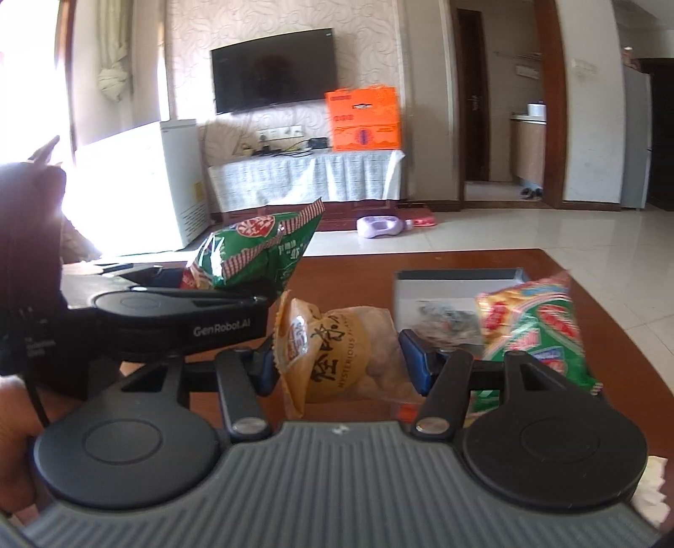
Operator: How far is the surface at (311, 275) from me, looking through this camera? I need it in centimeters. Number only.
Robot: 50
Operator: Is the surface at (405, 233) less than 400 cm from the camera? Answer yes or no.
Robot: yes
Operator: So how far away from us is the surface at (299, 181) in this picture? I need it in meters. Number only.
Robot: 1.94
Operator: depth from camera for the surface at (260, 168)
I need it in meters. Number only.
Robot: 1.91
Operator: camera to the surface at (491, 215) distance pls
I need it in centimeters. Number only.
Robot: 218
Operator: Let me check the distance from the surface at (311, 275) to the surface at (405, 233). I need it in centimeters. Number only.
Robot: 152
